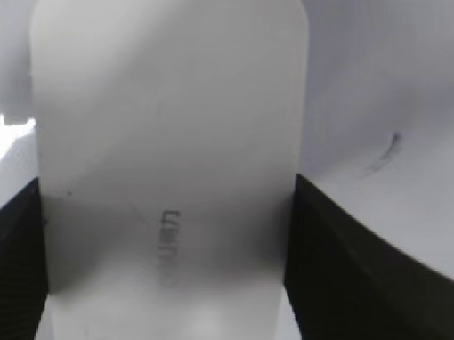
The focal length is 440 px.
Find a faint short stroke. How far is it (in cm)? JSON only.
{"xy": [390, 151], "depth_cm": 14.6}
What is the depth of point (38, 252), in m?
0.10
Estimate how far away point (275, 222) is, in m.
0.11
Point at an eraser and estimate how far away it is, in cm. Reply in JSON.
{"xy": [169, 76], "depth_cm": 10.0}
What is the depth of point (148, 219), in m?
0.11
